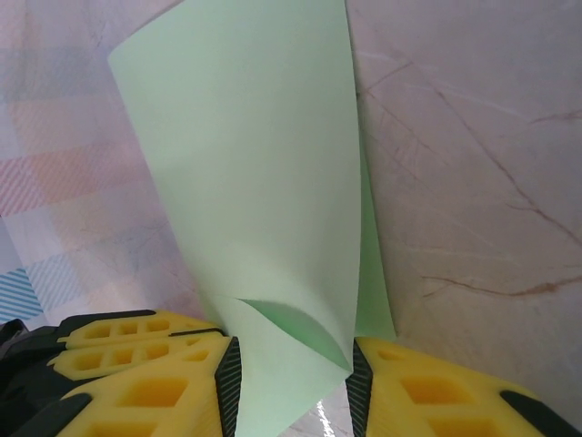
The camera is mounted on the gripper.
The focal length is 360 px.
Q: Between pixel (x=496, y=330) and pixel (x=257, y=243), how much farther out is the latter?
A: about 1.8 inches
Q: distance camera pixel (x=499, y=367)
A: about 3.0 inches
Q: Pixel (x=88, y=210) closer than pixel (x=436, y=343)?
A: no
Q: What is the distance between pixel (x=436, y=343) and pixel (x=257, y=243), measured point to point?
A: about 2.4 inches
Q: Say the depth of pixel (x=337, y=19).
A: about 3.0 inches
